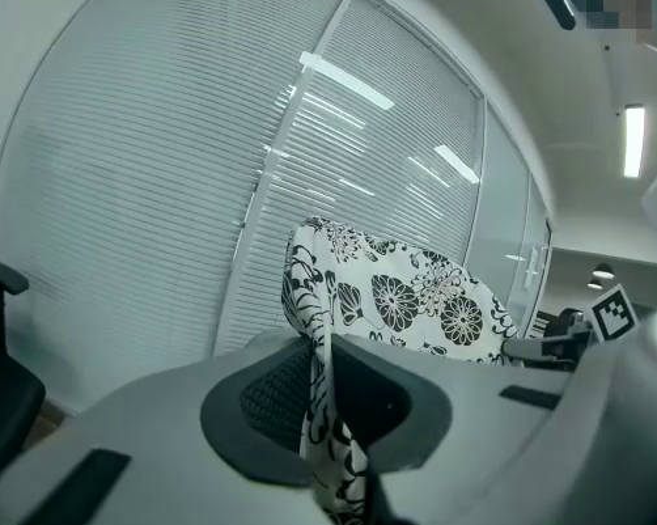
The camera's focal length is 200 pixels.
### What distance separates point (321, 334) from the camera?
9.9cm

### Point (351, 384) or point (232, 407): which one is nearer the camera?
point (232, 407)

### What's the range from the camera to point (318, 313)?
10.4cm

